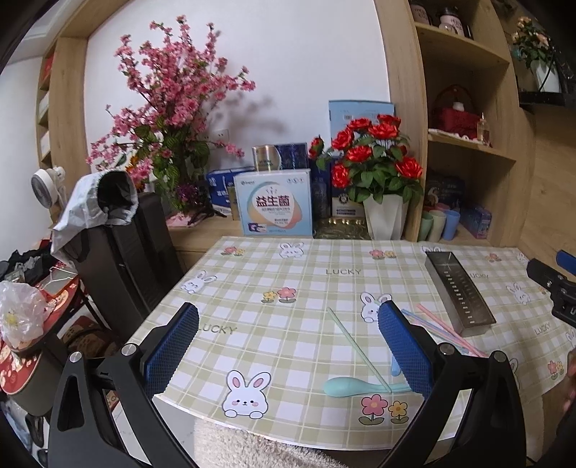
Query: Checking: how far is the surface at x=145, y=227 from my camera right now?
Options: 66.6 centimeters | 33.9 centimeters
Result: 66.6 centimeters
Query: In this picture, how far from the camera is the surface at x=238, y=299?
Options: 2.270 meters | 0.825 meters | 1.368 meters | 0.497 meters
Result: 0.497 meters
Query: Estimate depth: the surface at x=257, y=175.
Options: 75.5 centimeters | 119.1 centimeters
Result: 75.5 centimeters
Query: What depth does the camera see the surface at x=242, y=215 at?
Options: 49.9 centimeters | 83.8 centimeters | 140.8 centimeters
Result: 83.8 centimeters
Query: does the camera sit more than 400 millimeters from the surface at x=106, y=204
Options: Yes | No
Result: Yes
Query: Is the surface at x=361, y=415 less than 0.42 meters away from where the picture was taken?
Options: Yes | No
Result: Yes
